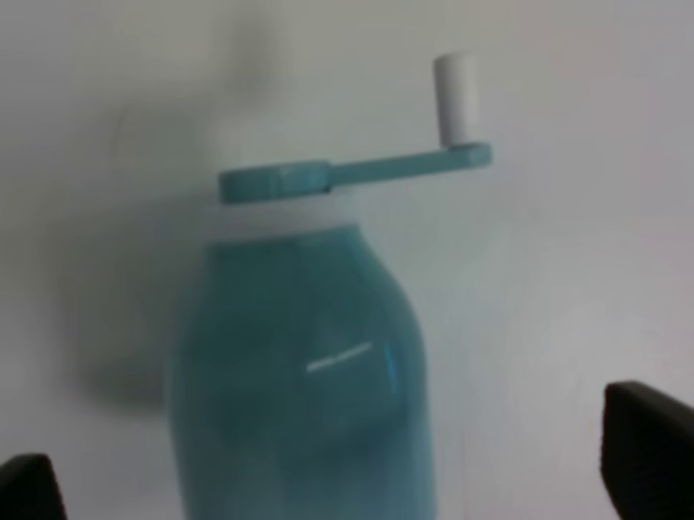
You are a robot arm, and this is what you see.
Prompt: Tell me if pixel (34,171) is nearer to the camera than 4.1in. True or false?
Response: false

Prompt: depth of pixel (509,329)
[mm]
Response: 229

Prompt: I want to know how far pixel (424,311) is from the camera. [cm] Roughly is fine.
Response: 22

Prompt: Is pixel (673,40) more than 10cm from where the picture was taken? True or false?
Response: true

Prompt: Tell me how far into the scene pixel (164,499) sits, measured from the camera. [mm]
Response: 210

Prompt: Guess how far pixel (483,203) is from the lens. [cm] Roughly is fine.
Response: 22

